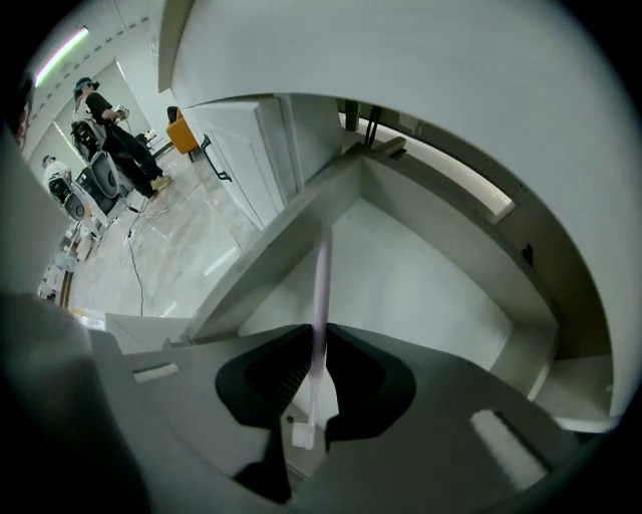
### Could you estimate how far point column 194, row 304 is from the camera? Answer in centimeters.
66.1

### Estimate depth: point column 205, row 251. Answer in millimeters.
766

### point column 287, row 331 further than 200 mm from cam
no

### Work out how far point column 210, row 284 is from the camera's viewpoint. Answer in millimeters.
698

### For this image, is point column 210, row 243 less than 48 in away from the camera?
yes

